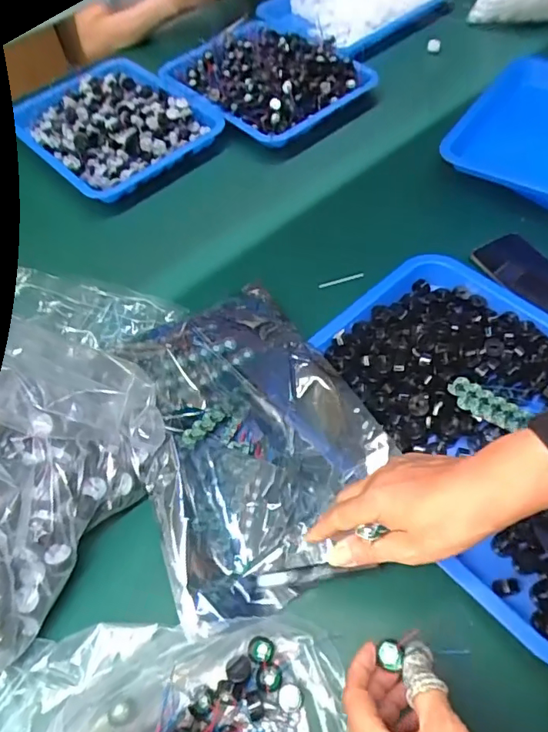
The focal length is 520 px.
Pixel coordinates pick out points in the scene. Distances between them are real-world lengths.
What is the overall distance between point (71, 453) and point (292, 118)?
2.006 ft

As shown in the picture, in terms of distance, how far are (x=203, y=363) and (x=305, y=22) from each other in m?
0.66

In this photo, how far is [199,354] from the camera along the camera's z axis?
56.4 centimetres

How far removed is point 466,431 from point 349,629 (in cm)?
22.2

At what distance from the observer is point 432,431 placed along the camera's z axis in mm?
532

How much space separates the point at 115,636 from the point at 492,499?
335mm

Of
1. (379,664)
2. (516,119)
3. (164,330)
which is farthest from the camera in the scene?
(516,119)

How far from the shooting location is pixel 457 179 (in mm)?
773

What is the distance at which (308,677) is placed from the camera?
17.10 inches

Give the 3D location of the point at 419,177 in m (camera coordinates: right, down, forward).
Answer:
(0.219, -0.282, 0.779)

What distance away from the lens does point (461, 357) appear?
553mm

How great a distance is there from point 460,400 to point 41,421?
1.328 ft

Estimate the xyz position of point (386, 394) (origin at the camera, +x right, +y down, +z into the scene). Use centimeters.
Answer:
(11.9, 3.0, 54.9)

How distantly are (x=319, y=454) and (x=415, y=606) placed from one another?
0.531 feet

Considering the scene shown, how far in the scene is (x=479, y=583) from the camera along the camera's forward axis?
1.455 feet

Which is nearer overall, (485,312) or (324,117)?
(485,312)

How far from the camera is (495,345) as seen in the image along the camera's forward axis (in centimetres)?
57.7

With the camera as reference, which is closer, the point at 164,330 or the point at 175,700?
the point at 175,700

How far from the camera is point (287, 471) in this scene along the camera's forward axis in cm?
52.9

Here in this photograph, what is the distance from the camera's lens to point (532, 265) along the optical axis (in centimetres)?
67.8

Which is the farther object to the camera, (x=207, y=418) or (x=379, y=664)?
(x=207, y=418)

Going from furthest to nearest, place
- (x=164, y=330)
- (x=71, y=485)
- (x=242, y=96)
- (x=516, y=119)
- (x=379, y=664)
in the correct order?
(x=242, y=96) → (x=516, y=119) → (x=164, y=330) → (x=71, y=485) → (x=379, y=664)

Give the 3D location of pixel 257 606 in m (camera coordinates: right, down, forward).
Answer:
(-0.015, 0.216, 0.469)
